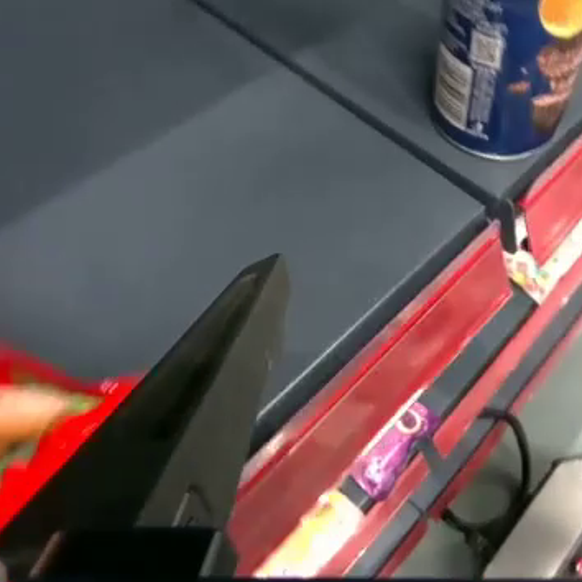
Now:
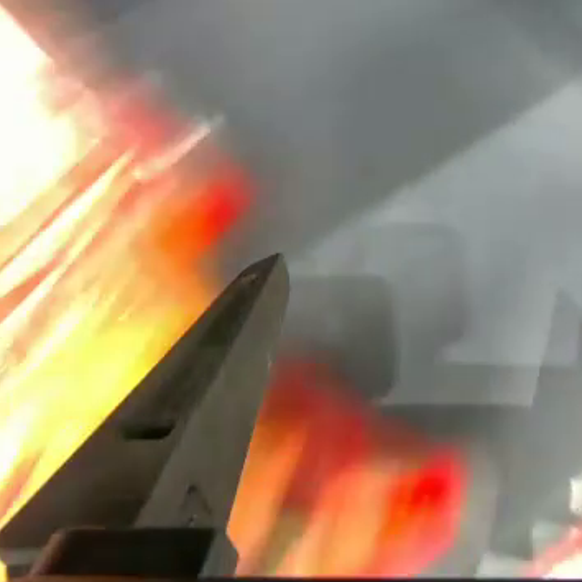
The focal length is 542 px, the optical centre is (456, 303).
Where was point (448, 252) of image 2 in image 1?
[147, 224]
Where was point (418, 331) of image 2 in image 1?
[116, 294]
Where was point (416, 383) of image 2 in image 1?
[114, 340]
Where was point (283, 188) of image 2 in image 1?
out of view
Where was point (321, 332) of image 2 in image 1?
[6, 313]
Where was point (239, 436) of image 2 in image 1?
on the gripper
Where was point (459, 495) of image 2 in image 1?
hidden
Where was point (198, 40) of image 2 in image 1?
out of view
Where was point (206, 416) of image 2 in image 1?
on the gripper
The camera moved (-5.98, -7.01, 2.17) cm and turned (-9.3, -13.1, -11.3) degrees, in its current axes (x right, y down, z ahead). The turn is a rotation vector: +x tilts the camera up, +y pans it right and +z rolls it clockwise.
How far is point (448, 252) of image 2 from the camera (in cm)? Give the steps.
In image 1: (147, 224)
Lens distortion: small
Without the rotation = (147, 224) rotated by (9.3, 13.1, 11.3) degrees = (313, 98)
Shift in y = 98 - 252 = -154 px
Pixels from centre = 98 - 303 = -205 px
Depth = (focal length * move down - pixels from centre * move ahead) / shift = (542 * (-7.01) - (-205) * 2.17) / (-154) = (-3799.42 - (-444.85)) / (-154) = -3354.57 / (-154) = 21.8 cm
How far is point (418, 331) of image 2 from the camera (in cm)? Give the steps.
In image 1: (116, 294)
Lens distortion: small
Without the rotation = (116, 294) rotated by (9.3, 13.1, 11.3) degrees = (279, 161)
Shift in y = 161 - 331 = -170 px
Pixels from centre = 161 - 303 = -142 px
Depth = (focal length * move down - pixels from centre * move ahead) / shift = (542 * (-7.01) - (-142) * 2.17) / (-170) = (-3799.42 - (-308.14)) / (-170) = -3491.28 / (-170) = 20.5 cm
